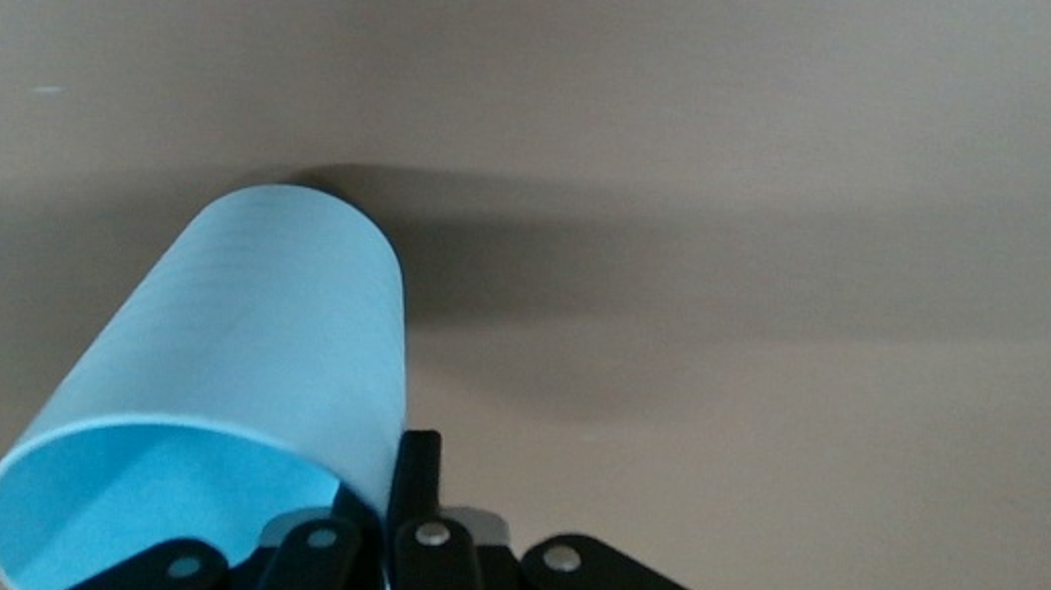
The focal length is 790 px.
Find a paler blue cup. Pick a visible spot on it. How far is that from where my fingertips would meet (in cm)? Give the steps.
Where the fingertips would meet: pixel (398, 467), depth ≈ 16.4 cm
Paler blue cup: pixel (239, 390), depth ≈ 12.9 cm
Forward = object depth - fingertip depth = 12.9 - 16.4 = -3.5 cm
Right of the fingertips ≈ -2.4 cm
Down from the fingertips ≈ -2.5 cm
Straight-line distance = √(forward² + right² + down²) = √((-3.5)² + (-2.4)² + (-2.5)²) = 4.9 cm
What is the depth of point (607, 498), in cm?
24.4
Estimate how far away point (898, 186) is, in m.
0.182
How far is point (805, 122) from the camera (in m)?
0.177
